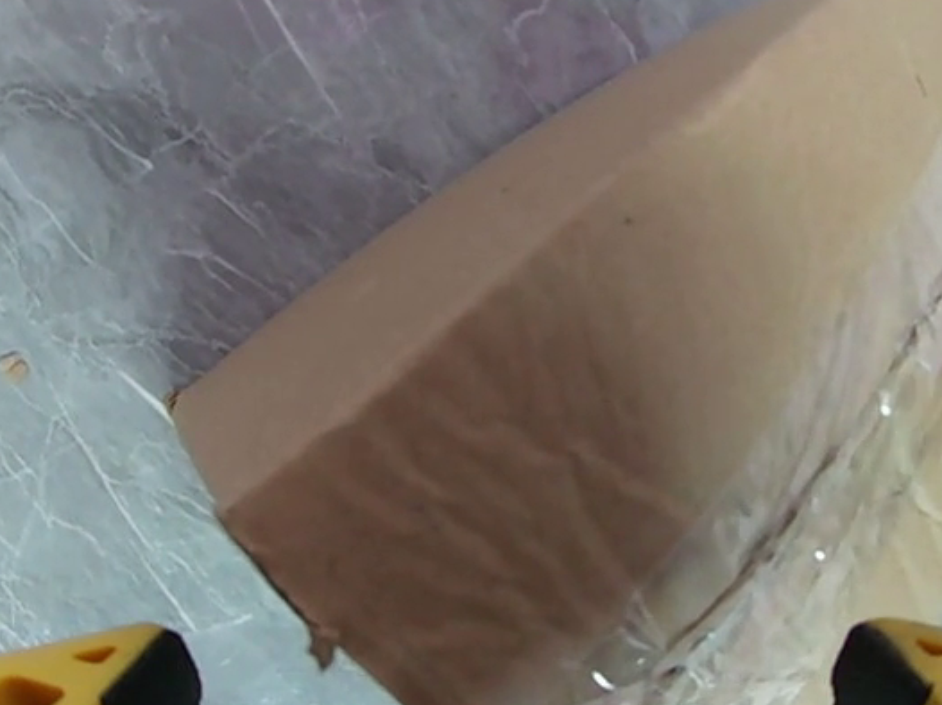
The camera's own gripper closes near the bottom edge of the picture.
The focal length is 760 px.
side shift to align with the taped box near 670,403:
Right: 2 centimeters
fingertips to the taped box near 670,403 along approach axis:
4 centimeters
